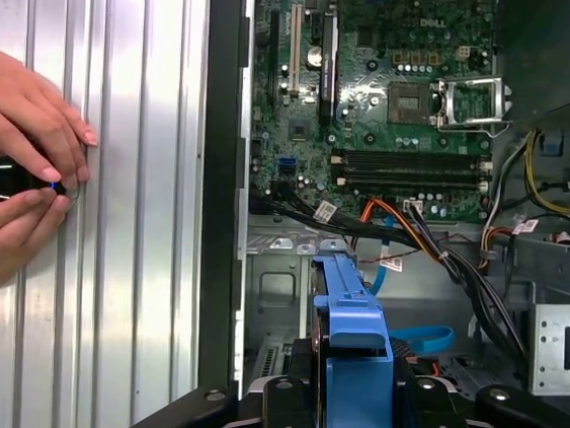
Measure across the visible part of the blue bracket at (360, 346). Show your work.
Real span: about 1.9 cm
Edge pixels: (330, 350), (389, 344)
Apparent span = sqrt((389 - 330)^2 + (350 - 344)^2) = 59 px
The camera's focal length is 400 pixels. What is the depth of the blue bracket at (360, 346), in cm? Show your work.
Distance = focal length * real span / apparent span = 400 * 1.9 / 59 = 12.9 cm
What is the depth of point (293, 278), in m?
0.418
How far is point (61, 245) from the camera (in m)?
0.415
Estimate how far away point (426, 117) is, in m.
0.409
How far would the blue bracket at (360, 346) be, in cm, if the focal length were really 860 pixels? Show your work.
Distance = focal length * real span / apparent span = 860 * 1.9 / 59 = 27.7 cm
